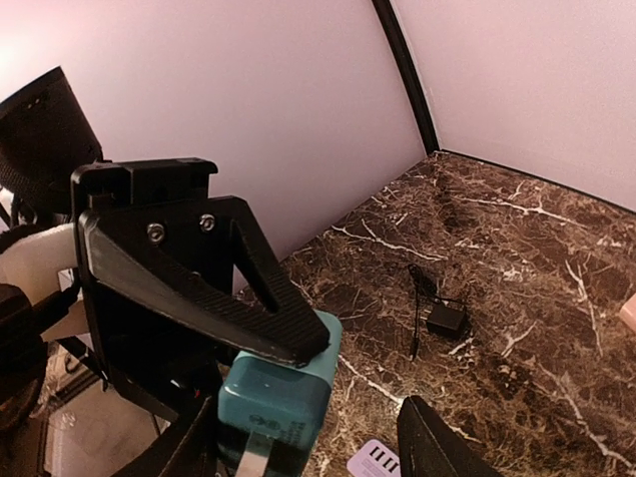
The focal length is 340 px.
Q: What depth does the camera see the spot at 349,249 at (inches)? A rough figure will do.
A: 27
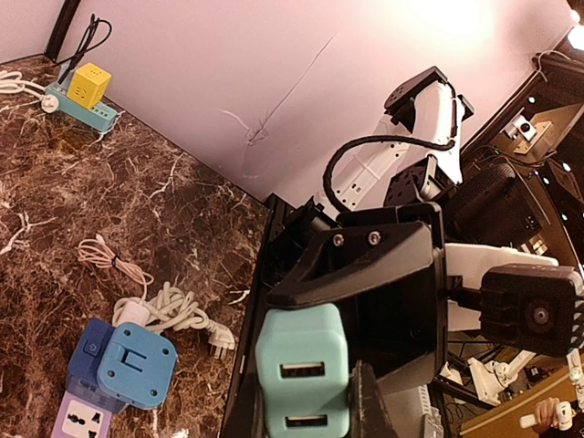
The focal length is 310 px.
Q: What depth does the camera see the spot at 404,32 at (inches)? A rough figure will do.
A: 22
